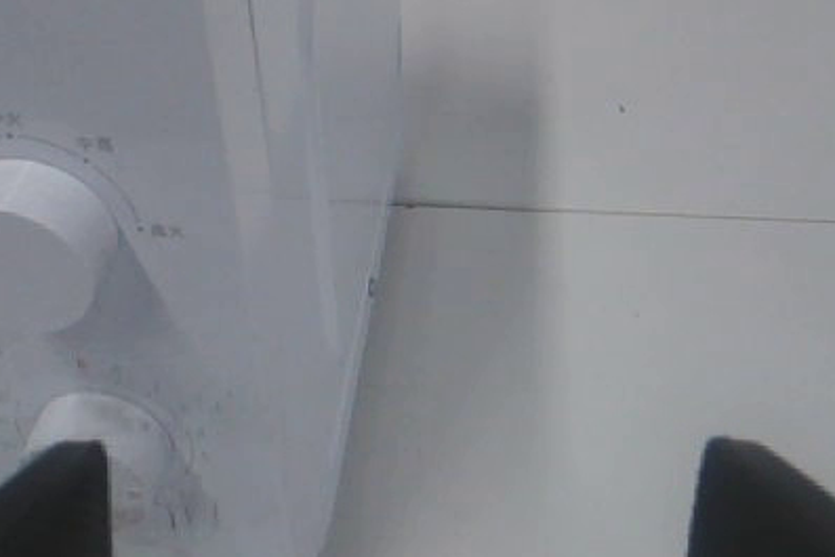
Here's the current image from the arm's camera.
Estimate how far the round button near 22,236 sits to the left or right of the gripper tips. (in centimeters) Format: JSON Positive means right.
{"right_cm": -7.8}
